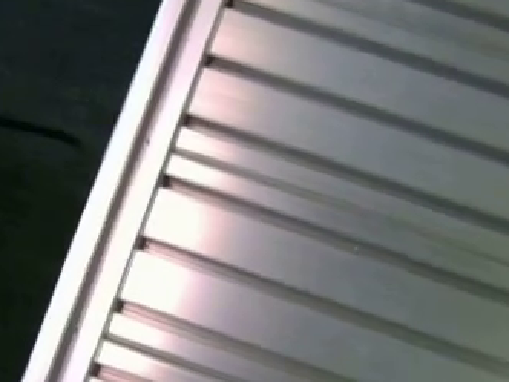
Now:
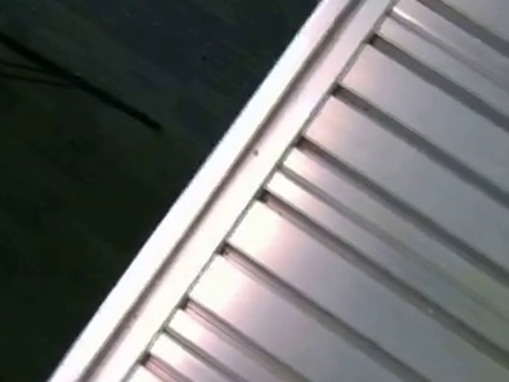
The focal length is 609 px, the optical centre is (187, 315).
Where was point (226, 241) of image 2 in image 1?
[141, 235]
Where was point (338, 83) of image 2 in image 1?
[207, 53]
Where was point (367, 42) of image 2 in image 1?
[225, 6]
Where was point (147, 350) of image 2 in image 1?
[95, 360]
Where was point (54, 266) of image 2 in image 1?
[12, 302]
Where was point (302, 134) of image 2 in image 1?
[186, 112]
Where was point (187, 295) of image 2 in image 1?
[118, 297]
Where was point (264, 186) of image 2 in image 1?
[164, 172]
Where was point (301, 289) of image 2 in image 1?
[227, 261]
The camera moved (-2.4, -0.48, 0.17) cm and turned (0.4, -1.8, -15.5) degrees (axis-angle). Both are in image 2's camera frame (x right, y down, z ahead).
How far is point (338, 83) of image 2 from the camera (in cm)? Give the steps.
Match in image 1: (207, 53)
Lens distortion: small
Corrected for the turn = (207, 53) rotated by (-0.4, 1.8, 15.5) degrees = (295, 75)
Parallax in x = 295 − 338 = -43 px
Pixels from centre = 295 − 187 = 108 px
Depth = (focal length × move right − pixels from centre × move ahead) ÷ parallax = (609 × (-2.4) − 108 × 0.17) ÷ (-43) = (-1461.6 − 18.36) ÷ (-43) = -1479.96 ÷ (-43) = 34.4 cm
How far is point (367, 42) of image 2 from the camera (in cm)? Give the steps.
Match in image 1: (225, 6)
Lens distortion: small
Corrected for the turn = (225, 6) rotated by (-0.4, 1.8, 15.5) degrees = (325, 34)
Parallax in x = 325 − 367 = -42 px
Pixels from centre = 325 − 187 = 138 px
Depth = (focal length × move right − pixels from centre × move ahead) ÷ parallax = (609 × (-2.4) − 138 × 0.17) ÷ (-42) = (-1461.6 − 23.46) ÷ (-42) = -1485.06 ÷ (-42) = 35.4 cm
